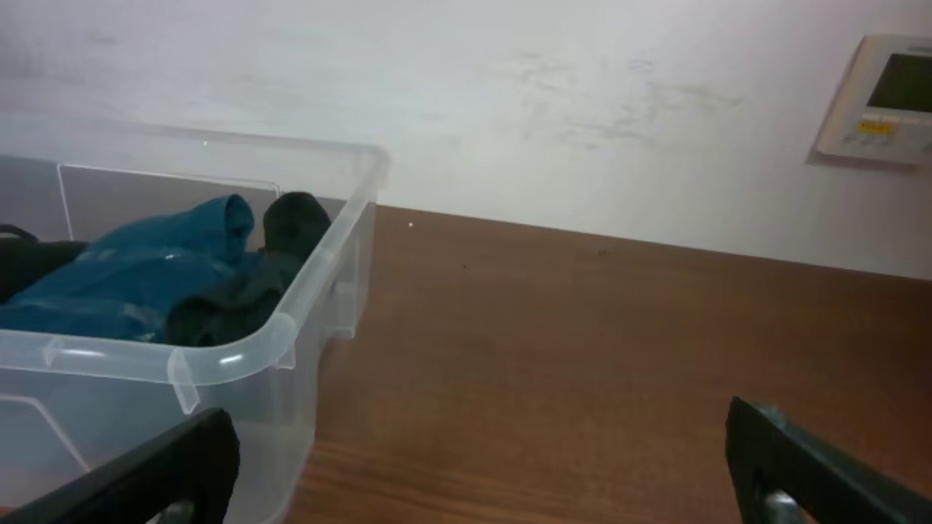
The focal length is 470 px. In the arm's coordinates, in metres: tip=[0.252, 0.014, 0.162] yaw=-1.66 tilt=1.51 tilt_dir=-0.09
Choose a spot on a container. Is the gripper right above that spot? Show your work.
Container: pixel (95, 392)
Where the gripper would land: below the picture
Error right in the picture ≈ -0.138 m
Error up in the picture ≈ 0.067 m
Picture right, in the arm's axes = (cos(yaw), sin(yaw)) = (cos(-1.66), sin(-1.66)) = (-0.089, -0.996)
Picture up, in the arm's axes = (-sin(yaw), cos(yaw)) = (0.996, -0.089)
Move = error right · picture right + error up · picture up = -0.138 · (-0.089, -0.996) + 0.067 · (0.996, -0.089) = (0.079, 0.131) m
New position = tip + move = (0.252, 0.014) + (0.079, 0.131) = (0.331, 0.145) m
Distance to move = √(0.079² + 0.131²) = 0.153 m
Lined up (within 0.02 m)? 0.153 ≥ 0.02, so no
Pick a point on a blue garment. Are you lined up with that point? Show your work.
Blue garment: pixel (108, 296)
Where the gripper would land: below the picture
Error right in the picture ≈ -0.221 m
Error up in the picture ≈ 0.185 m
Picture right, in the arm's axes = (cos(yaw), sin(yaw)) = (cos(-1.66), sin(-1.66)) = (-0.089, -0.996)
Picture up, in the arm's axes = (-sin(yaw), cos(yaw)) = (0.996, -0.089)
Move = error right · picture right + error up · picture up = -0.221 · (-0.089, -0.996) + 0.185 · (0.996, -0.089) = (0.204, 0.204) m
New position = tip + move = (0.252, 0.014) + (0.204, 0.204) = (0.456, 0.218) m
Distance to move = √(0.204² + 0.204²) = 0.288 m
Lined up (within 0.02 m)? 0.288 ≥ 0.02, so no
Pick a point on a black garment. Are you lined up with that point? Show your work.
Black garment: pixel (219, 315)
Where the gripper would land: below the picture
Error right in the picture ≈ -0.120 m
Error up in the picture ≈ 0.132 m
Picture right, in the arm's axes = (cos(yaw), sin(yaw)) = (cos(-1.66), sin(-1.66)) = (-0.089, -0.996)
Picture up, in the arm's axes = (-sin(yaw), cos(yaw)) = (0.996, -0.089)
Move = error right · picture right + error up · picture up = -0.120 · (-0.089, -0.996) + 0.132 · (0.996, -0.089) = (0.142, 0.108) m
New position = tip + move = (0.252, 0.014) + (0.142, 0.108) = (0.394, 0.122) m
Distance to move = √(0.142² + 0.108²) = 0.178 m
Lined up (within 0.02 m)? 0.178 ≥ 0.02, so no
